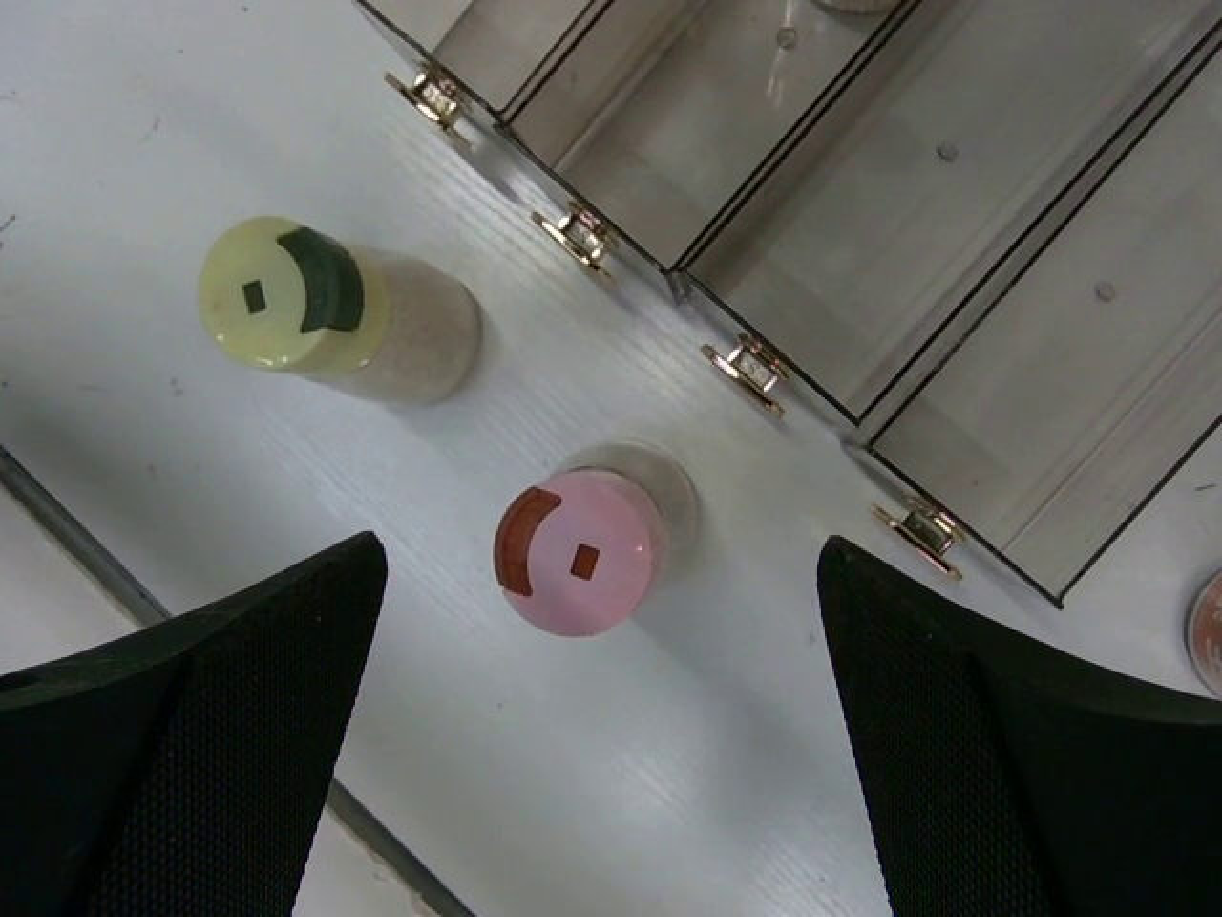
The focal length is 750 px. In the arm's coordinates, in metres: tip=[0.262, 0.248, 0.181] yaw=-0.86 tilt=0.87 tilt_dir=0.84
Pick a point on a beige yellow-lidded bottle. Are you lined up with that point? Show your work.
Beige yellow-lidded bottle: at (379, 325)
Spot straight below the gripper: (641, 520)
Error right in the image: about -0.090 m
Error up in the image: about 0.061 m
Image right, in the arm's axes = (cos(yaw), sin(yaw)) = (cos(-0.86), sin(-0.86)) = (0.652, -0.758)
Image up, in the arm's axes = (-sin(yaw), cos(yaw)) = (0.758, 0.652)
Move = error right * image right + error up * image up = -0.090 * (0.652, -0.758) + 0.061 * (0.758, 0.652) = (-0.012, 0.108) m
New position = tip + move = (0.262, 0.248) + (-0.012, 0.108) = (0.250, 0.356) m
Length of the move = sqrt((-0.012)^2 + 0.108^2) = 0.109 m
Lined up (within 0.02 m)? 0.109 >= 0.02, so no
